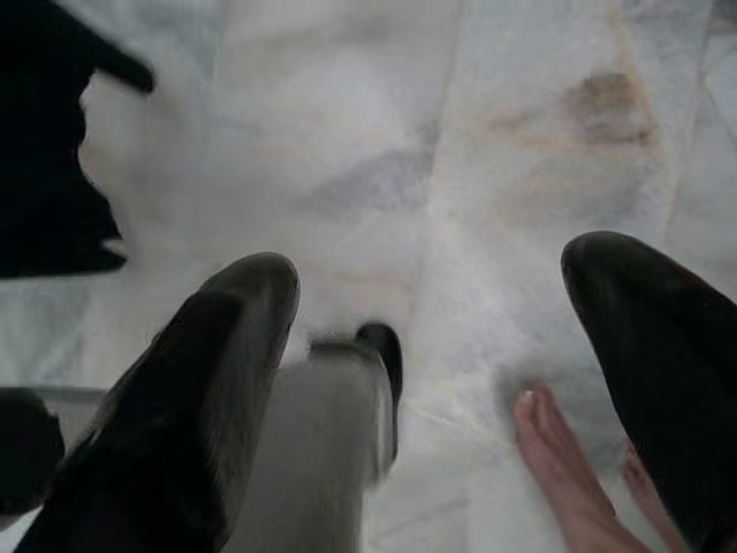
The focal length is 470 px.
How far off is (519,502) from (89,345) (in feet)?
2.117

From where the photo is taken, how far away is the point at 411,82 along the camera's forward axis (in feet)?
1.975

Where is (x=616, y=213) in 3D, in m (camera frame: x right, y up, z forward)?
(0.319, 0.072, 0.600)

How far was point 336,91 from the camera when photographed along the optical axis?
0.608 m

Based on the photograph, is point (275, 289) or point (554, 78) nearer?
point (275, 289)

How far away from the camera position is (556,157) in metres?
0.599

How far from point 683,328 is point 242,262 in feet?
0.249

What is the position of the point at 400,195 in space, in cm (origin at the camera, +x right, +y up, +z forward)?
(4.0, 9.7, 61.2)

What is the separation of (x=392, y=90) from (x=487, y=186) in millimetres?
175

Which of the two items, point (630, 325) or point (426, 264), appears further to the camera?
point (426, 264)

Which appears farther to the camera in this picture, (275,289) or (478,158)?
(478,158)

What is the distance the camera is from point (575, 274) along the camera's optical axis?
0.323ft

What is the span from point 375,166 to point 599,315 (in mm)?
544

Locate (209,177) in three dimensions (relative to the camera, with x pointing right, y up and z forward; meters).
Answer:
(-0.219, 0.125, 0.635)

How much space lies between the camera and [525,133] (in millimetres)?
600

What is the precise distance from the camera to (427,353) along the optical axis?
0.619 m

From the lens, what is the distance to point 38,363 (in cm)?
67.5

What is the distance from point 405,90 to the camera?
0.603m

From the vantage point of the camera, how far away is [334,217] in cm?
62.0

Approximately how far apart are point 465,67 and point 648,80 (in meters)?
0.232

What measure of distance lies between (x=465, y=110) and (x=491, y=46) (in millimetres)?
85
